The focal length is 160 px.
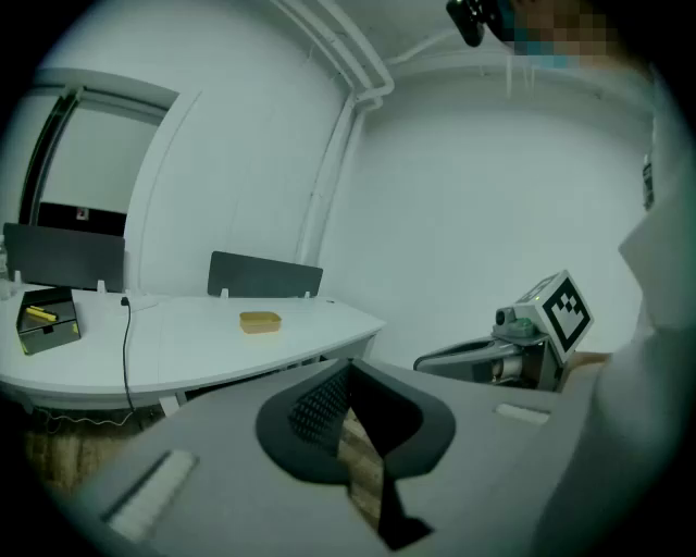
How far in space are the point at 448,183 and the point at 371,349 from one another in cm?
138.4

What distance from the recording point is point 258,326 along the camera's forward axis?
1.889 ft

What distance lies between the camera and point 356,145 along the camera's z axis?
133.1cm

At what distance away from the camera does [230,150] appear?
2.189ft

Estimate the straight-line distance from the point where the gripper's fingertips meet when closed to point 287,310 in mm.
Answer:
879

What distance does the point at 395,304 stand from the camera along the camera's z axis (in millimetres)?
1174

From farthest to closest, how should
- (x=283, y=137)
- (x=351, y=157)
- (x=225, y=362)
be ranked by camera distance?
1. (x=351, y=157)
2. (x=283, y=137)
3. (x=225, y=362)

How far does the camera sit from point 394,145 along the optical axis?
124.0cm

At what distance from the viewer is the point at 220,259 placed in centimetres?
71.6

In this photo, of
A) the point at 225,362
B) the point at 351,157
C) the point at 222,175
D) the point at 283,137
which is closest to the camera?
the point at 225,362

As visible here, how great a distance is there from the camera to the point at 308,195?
1.186 metres

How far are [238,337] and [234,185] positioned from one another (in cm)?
83.3

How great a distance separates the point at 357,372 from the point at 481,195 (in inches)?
54.72

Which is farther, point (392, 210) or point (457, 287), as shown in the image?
point (392, 210)

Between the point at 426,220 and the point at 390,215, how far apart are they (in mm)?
281

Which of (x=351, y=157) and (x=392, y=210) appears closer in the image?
(x=392, y=210)

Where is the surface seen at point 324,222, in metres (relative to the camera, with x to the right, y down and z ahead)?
(-0.203, -0.486, 1.369)

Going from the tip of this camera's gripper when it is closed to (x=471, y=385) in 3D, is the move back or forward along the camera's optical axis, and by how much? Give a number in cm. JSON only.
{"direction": "back", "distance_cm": 5.5}

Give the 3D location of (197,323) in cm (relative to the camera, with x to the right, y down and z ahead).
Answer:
(-57.0, 17.1, 48.0)

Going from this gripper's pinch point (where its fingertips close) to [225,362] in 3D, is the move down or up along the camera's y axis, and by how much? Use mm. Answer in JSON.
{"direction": "down", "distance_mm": 189}

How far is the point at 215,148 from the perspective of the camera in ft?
1.983

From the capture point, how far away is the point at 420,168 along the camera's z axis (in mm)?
1121

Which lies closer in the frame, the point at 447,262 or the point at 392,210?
the point at 447,262

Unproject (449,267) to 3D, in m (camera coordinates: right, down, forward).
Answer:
(0.683, -0.077, 1.001)

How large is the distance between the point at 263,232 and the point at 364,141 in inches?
54.74

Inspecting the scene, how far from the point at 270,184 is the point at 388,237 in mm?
927

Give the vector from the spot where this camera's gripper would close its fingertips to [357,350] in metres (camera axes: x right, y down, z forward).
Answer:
(0.062, 0.503, 1.088)
